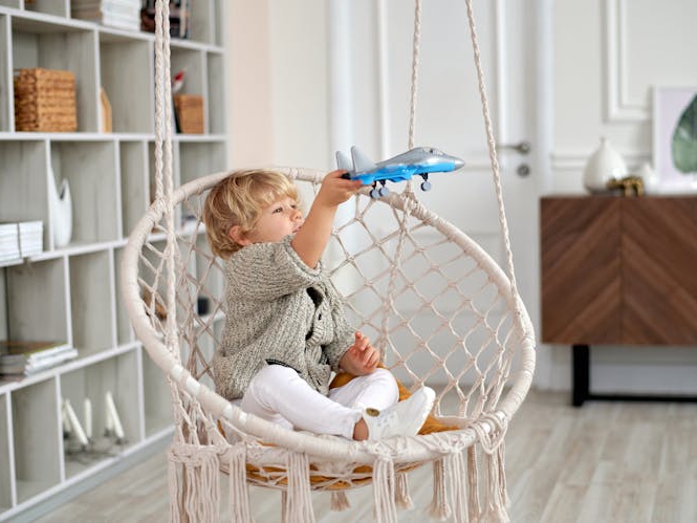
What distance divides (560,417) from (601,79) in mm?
1340

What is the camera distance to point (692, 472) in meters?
3.12

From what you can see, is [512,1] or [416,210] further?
[512,1]

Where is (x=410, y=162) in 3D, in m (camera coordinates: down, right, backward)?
(-0.17, 0.11, -1.84)

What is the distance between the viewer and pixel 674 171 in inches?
159

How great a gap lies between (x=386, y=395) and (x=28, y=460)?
4.48 feet

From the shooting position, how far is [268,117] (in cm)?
458

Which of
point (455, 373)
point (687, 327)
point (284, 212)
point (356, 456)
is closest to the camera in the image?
point (356, 456)

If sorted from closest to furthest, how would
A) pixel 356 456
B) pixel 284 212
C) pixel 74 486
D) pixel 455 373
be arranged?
pixel 356 456 < pixel 284 212 < pixel 74 486 < pixel 455 373

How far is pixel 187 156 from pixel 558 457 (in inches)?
68.8

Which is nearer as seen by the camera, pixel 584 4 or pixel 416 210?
pixel 416 210

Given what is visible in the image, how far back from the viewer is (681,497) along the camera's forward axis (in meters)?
2.89

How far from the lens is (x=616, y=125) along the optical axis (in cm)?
413

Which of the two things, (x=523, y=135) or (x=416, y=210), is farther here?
(x=523, y=135)

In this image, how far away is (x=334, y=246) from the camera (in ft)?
14.8

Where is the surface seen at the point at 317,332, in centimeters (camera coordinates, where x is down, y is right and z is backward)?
(15, -6, -217)

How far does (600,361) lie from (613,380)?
0.09m

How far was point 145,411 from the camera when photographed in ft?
12.4

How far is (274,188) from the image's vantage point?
2202mm

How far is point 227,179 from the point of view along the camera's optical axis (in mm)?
2234

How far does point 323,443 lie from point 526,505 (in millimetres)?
1280

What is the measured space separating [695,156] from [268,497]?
214cm

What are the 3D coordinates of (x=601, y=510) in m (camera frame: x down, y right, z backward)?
(0.66, 0.67, -2.79)
